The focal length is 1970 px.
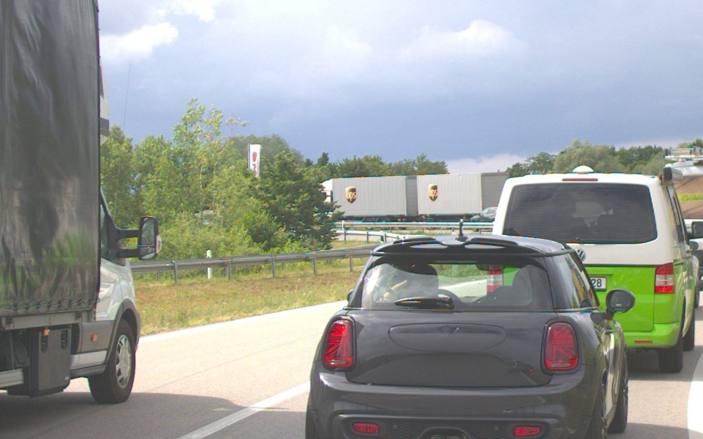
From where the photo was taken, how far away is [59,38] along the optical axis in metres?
13.2

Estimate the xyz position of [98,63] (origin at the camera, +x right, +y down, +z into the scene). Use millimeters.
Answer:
(-1945, -1192, 15205)

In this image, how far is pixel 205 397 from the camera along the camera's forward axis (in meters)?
16.7

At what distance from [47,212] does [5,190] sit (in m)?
0.51

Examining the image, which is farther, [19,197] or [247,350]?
[247,350]

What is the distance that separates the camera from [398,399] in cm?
1094

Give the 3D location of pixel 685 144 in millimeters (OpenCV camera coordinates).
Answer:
(6209, -1377, 36478)

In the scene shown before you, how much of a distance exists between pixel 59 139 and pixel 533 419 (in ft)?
13.9

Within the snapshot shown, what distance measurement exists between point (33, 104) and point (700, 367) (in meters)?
8.95

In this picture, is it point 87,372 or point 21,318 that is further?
point 87,372

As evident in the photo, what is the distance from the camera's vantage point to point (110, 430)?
46.6 feet

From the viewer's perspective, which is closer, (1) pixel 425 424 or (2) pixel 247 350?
(1) pixel 425 424

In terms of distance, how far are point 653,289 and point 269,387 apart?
12.1 ft

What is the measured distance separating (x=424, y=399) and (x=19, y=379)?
3625mm

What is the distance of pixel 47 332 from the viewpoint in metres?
13.5

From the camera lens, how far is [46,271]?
13012 millimetres

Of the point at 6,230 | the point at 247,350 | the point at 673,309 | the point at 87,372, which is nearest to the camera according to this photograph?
the point at 6,230

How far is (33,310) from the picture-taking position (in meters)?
12.9

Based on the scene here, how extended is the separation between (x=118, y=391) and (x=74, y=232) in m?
2.39

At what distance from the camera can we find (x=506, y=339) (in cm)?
1084

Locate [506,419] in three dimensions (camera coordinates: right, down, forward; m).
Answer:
(0.86, 1.10, 10.83)

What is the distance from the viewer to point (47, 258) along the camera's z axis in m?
13.0

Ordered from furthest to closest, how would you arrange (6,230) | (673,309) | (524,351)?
(673,309), (6,230), (524,351)
